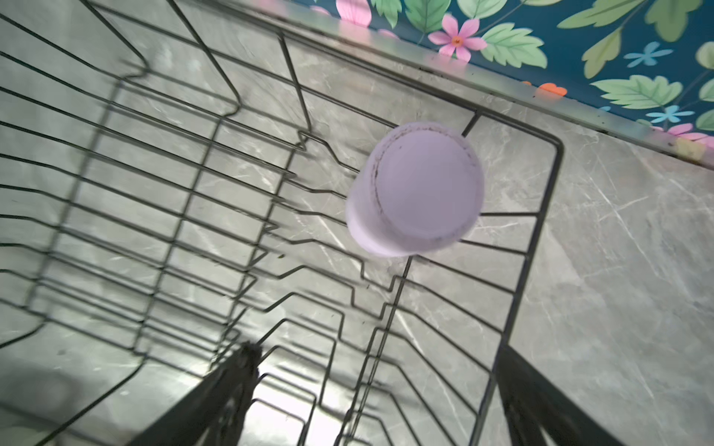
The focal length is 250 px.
Along the camera's viewing axis, the surface at (670, 229) is 28.7 cm out.
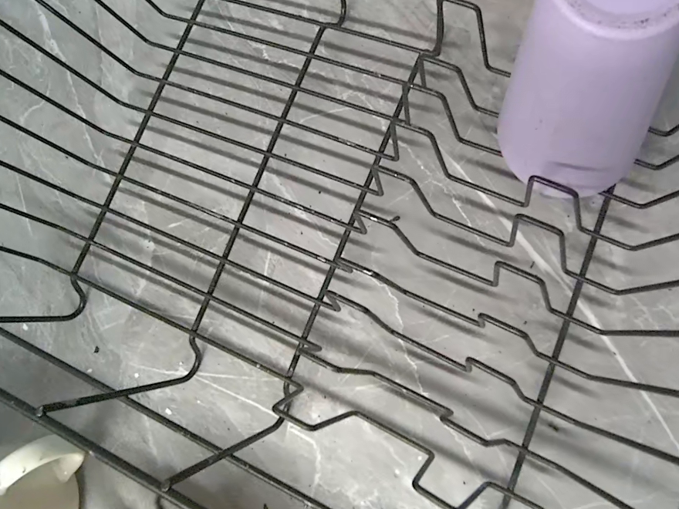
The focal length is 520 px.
Along the camera's viewing axis, the surface at (91, 152) is 45.4 cm out.
